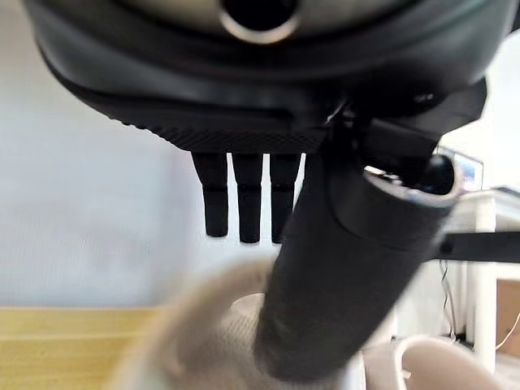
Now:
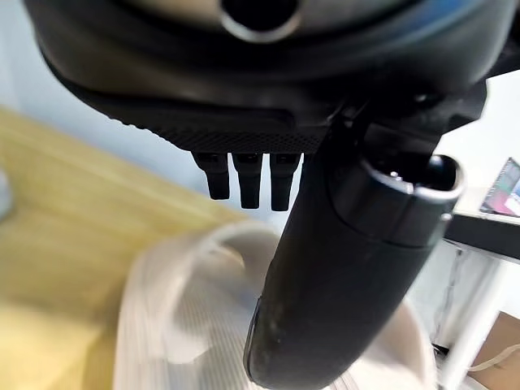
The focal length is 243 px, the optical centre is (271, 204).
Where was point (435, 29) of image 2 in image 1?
on the gripper
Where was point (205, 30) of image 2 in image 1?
on the gripper
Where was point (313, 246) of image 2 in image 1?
on the gripper
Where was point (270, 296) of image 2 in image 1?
on the gripper
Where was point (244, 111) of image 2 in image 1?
on the gripper
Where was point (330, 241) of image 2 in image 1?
on the gripper
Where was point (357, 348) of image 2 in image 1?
on the gripper
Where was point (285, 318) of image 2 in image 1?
on the gripper
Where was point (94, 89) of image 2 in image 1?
on the gripper
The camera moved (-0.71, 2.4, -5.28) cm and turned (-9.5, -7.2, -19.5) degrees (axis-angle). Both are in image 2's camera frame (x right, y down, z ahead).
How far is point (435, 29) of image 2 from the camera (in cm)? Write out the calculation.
Match in image 1: it moves with the camera, so can't triangulate
Depth: about 3.9 cm
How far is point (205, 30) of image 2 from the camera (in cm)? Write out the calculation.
Match in image 1: it moves with the camera, so can't triangulate
Depth: about 4.4 cm
